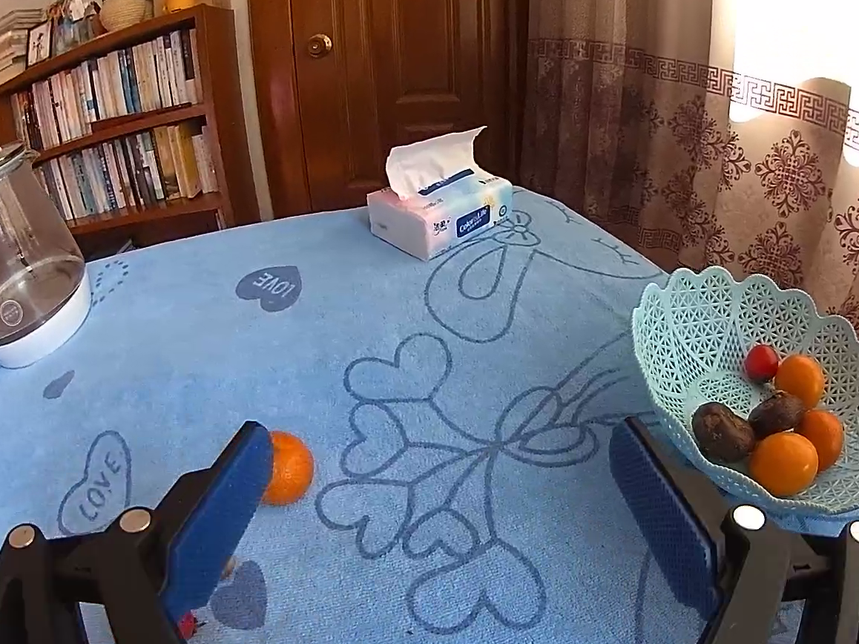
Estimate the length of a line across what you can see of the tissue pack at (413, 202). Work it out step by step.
Actual size ~ 13.3 cm
Endpoints: (369, 223), (484, 170)
Apparent size = sqrt((484 - 369)**2 + (223 - 170)**2) = 127 px
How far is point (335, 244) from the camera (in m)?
0.460
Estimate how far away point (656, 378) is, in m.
0.264
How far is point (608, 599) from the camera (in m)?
0.168
